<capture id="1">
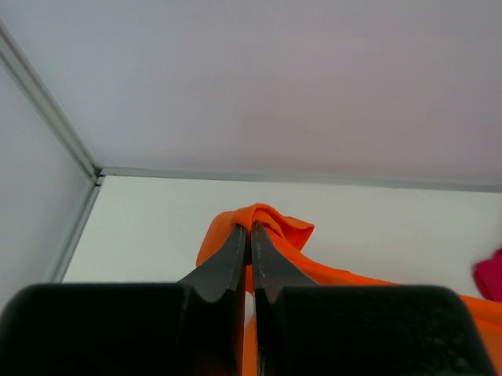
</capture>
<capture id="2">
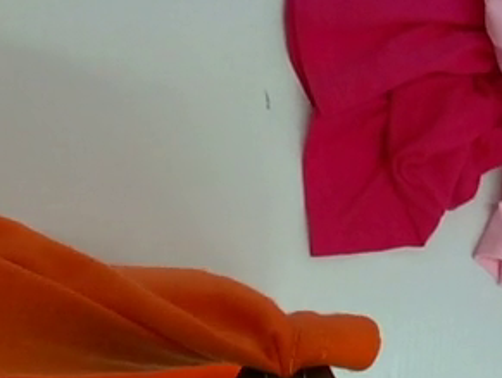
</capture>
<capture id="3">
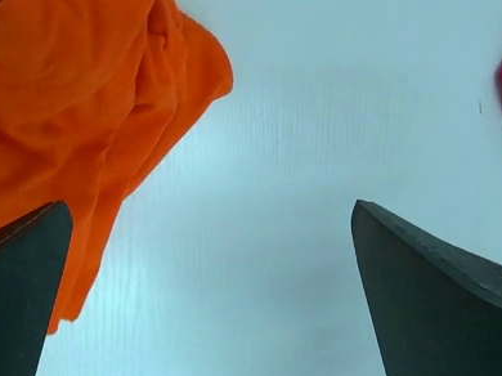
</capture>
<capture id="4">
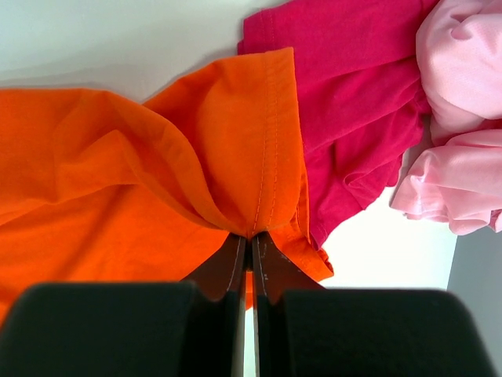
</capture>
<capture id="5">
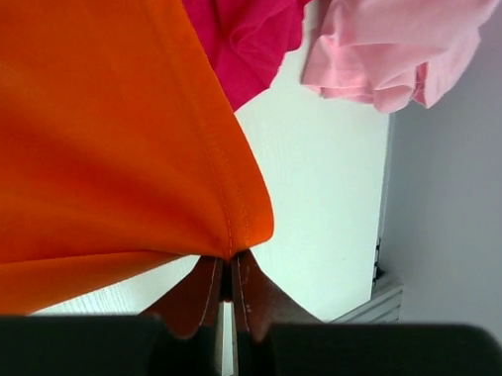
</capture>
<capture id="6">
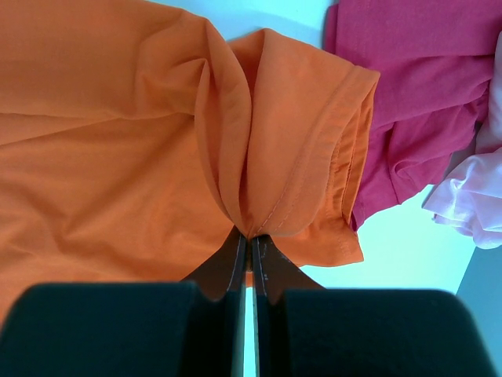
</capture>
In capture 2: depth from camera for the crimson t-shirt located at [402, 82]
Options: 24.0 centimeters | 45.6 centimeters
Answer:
45.6 centimeters
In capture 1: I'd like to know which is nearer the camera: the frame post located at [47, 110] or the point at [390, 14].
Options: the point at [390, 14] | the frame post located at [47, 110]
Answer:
the point at [390, 14]
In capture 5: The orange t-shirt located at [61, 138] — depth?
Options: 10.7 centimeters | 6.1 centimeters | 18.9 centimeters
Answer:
18.9 centimeters
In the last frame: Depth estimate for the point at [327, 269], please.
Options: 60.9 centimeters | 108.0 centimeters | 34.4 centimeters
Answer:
34.4 centimeters
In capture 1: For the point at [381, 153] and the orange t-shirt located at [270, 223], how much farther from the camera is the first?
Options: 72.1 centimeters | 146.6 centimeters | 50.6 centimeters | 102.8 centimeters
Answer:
50.6 centimeters
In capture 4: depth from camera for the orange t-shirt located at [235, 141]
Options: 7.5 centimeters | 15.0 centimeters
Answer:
15.0 centimeters
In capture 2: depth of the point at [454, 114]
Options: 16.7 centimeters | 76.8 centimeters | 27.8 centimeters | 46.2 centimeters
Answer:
46.2 centimeters
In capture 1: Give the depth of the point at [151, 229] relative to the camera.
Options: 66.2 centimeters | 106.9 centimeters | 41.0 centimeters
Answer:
66.2 centimeters
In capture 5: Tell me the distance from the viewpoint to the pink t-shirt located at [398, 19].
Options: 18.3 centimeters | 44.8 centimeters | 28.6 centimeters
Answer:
28.6 centimeters
